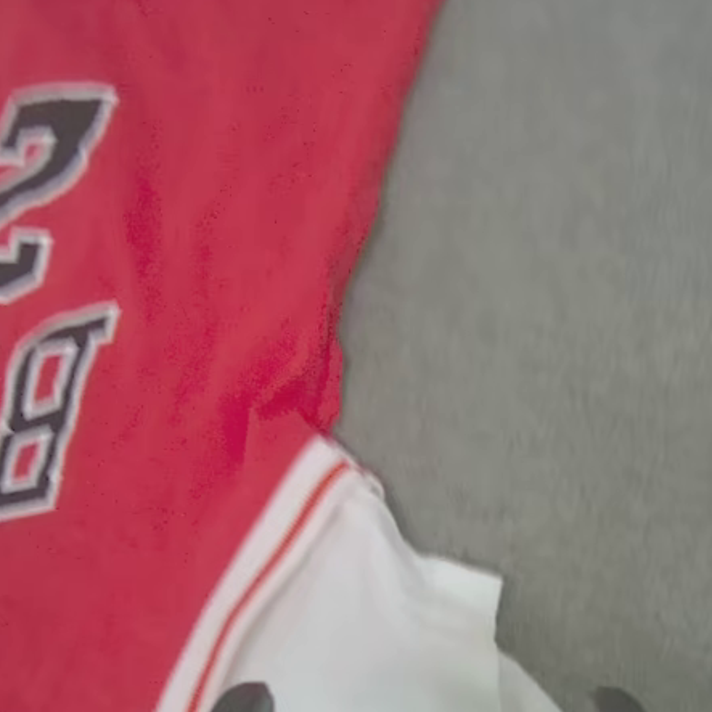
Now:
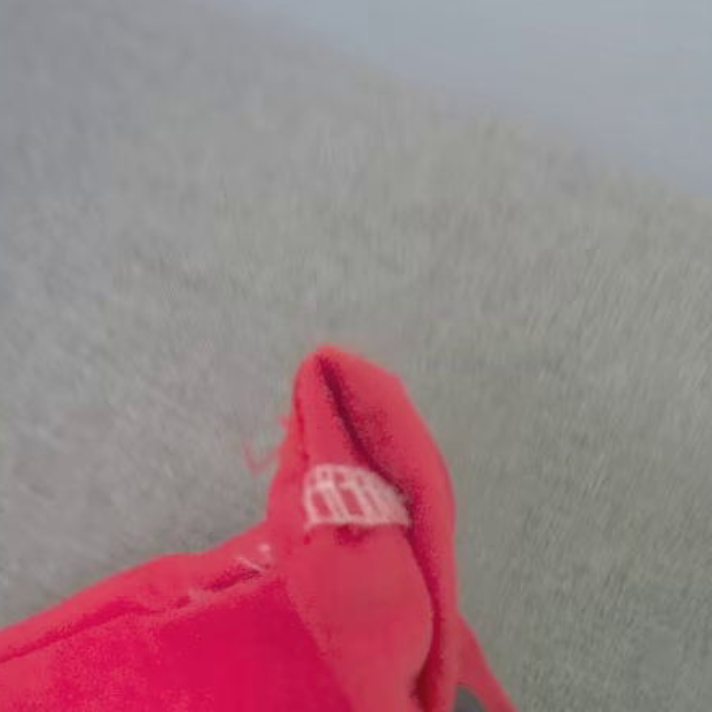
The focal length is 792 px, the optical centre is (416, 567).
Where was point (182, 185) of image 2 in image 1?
out of view
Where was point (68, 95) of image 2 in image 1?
out of view
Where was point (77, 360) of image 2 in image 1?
out of view
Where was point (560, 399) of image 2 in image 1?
out of view
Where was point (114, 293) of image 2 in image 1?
out of view
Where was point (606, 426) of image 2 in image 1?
out of view
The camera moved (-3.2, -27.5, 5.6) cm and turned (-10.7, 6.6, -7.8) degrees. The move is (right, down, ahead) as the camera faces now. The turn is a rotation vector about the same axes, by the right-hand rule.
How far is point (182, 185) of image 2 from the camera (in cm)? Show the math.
Match in image 1: out of view, so can't triangulate
Depth: about 20.2 cm
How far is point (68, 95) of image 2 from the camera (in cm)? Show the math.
Match in image 1: out of view, so can't triangulate
Depth: about 20.8 cm
